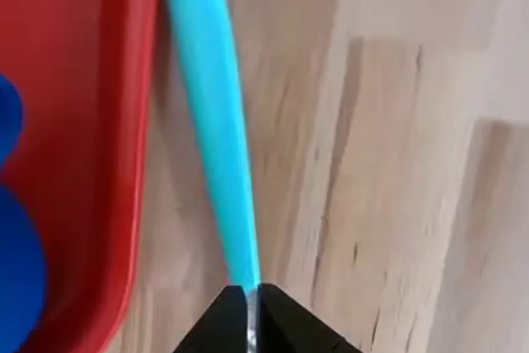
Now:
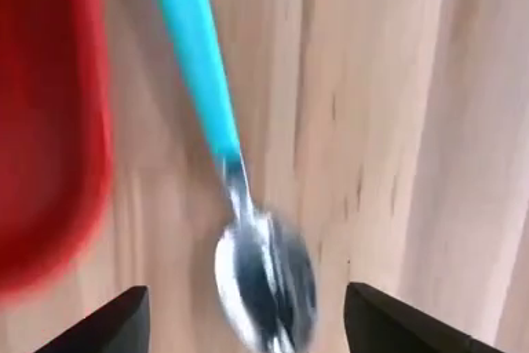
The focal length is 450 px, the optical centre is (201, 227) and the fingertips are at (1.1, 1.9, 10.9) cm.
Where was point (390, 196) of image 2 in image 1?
[405, 343]
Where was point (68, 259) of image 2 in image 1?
out of view
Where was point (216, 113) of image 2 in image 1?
[241, 244]
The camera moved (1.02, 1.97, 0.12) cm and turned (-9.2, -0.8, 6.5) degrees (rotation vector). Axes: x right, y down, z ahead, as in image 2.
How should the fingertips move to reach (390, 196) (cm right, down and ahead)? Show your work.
In image 1: (405, 343)
Lens distortion: small
Without the rotation = (405, 343) rotated by (9.2, 0.8, -6.5) degrees = (415, 246)
Shift in y = 246 - 196 = 50 px
Pixels from centre = 246 - 227 = 19 px
Depth = (focal length · move down - pixels from centre · move ahead) / shift = (450 · 1.97 - 19 · 0.12) / 50 = (886.5 - 2.28) / 50 = 884.22 / 50 = 17.7 cm
Right of the camera = (x - centre x) · depth / focal length = (390 - 201) · 17.7 / 450 = 7.4 cm
Down from the camera = (y - centre y) · depth / focal length = (196 - 227) · 17.7 / 450 = -1.2 cm
Offset = (right, down, depth) - fingertips = (7.4, -1.2, 17.7) - (1.1, 1.9, 10.9) = (6.3, -3.1, 6.8) cm
Between the fingers? no
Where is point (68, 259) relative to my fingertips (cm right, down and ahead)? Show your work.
In image 1: out of view, so can't triangulate
Depth ≈ 16.7 cm
Right of the camera = (x - centre x) · depth / focal length = (68 - 201) · 16.7 / 450 = -4.9 cm
Down from the camera = (y - centre y) · depth / focal length = (259 - 227) · 16.7 / 450 = 1.2 cm
Offset = (right, down, depth) - fingertips = (-4.9, 1.2, 16.7) - (1.1, 1.9, 10.9) = (-6.0, -0.7, 5.8) cm
Between the fingers? no
